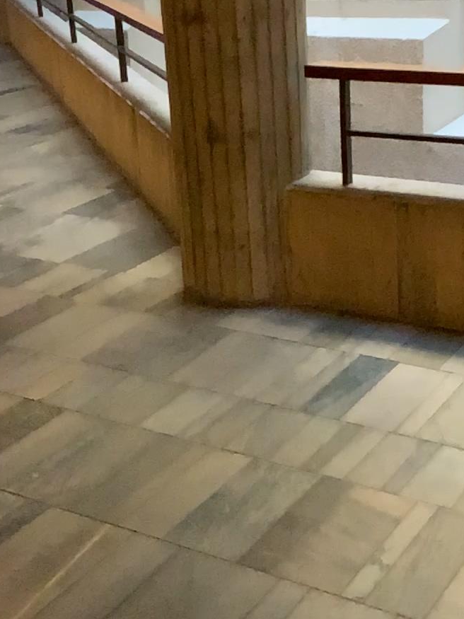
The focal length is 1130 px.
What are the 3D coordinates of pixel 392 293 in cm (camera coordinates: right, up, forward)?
(58, 6, 408)

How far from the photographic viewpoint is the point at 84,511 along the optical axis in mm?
3049

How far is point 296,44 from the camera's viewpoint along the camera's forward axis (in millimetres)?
4126

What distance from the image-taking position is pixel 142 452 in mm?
3334

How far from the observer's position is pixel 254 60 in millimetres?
4032

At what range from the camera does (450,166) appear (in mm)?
4183

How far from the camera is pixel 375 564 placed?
274cm

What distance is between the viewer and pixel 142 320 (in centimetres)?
426

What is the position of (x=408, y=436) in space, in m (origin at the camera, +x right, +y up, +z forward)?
(0.52, -0.37, 3.31)

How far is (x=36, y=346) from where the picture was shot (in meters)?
4.08

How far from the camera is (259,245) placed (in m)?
4.26
